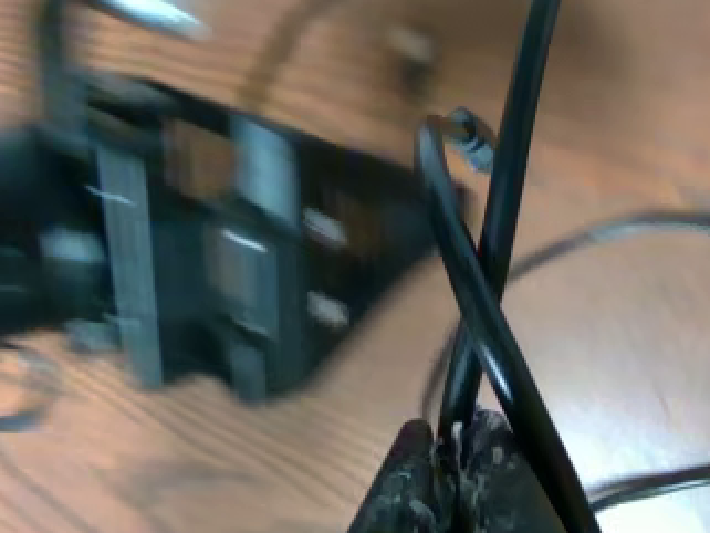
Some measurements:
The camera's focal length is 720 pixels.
Input: Seen from the camera, which is farther off, pixel (x=23, y=284) or pixel (x=277, y=518)? Reply in plain English.
Output: Looks like pixel (x=277, y=518).
Input: Which would the camera see as farther away: pixel (x=507, y=80) or pixel (x=253, y=36)? Reply in plain English.
Output: Pixel (x=253, y=36) sits farther back.
Input: Next, the distance between pixel (x=184, y=78) and pixel (x=253, y=36). Give it in inches. Reply in plain English.
Output: Around 2.2 inches.
Input: What's the 3D distance pixel (x=23, y=284) to pixel (x=600, y=47)? Give it in inches. Reply in plain English.
Output: 10.4 inches or so.
Input: What's the distance to pixel (x=186, y=208) from the camera position? Give it in inches. Reply in plain English.
Output: It's 6.8 inches away.
